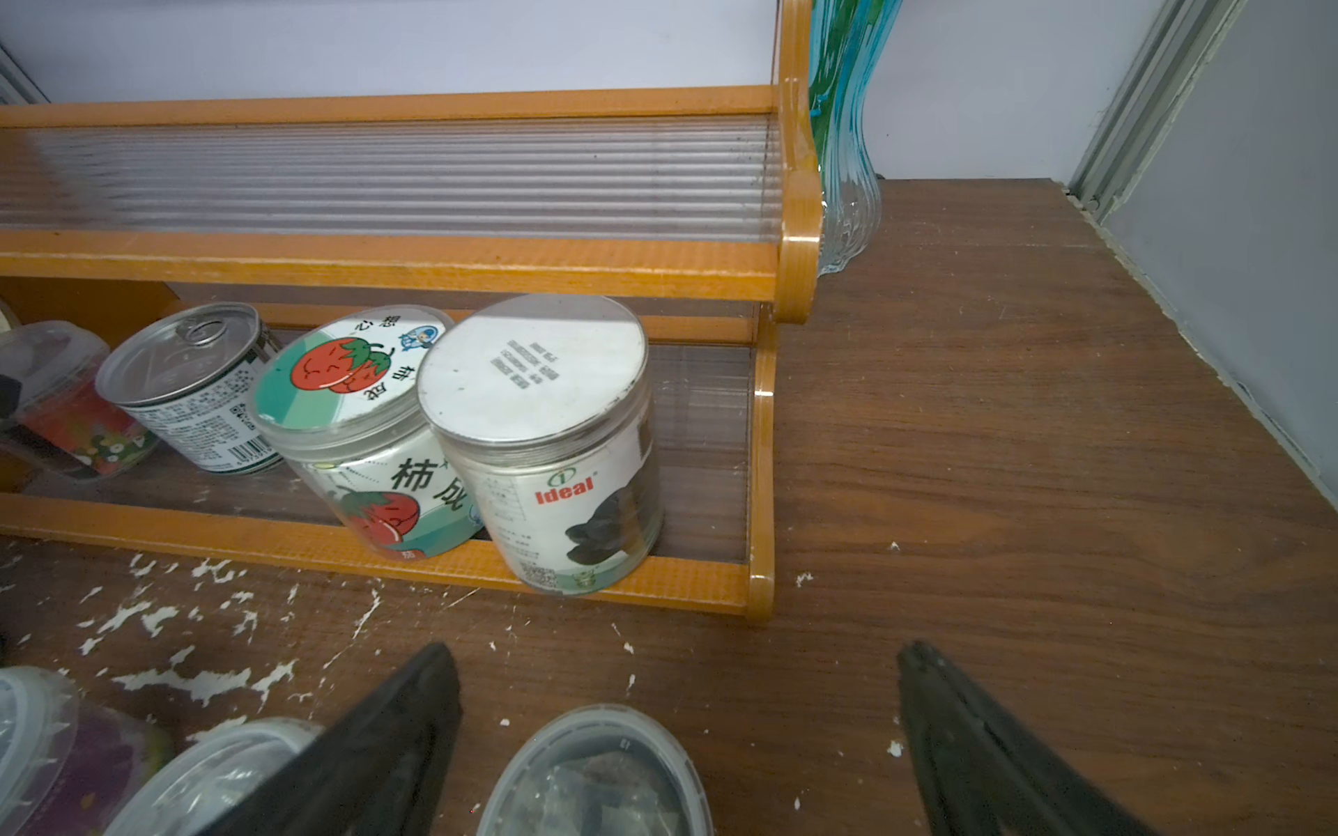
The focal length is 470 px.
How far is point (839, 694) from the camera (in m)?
0.21
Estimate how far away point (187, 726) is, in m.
0.21
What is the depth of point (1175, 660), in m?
0.21
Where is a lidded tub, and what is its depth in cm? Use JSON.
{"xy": [594, 775], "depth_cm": 14.6}
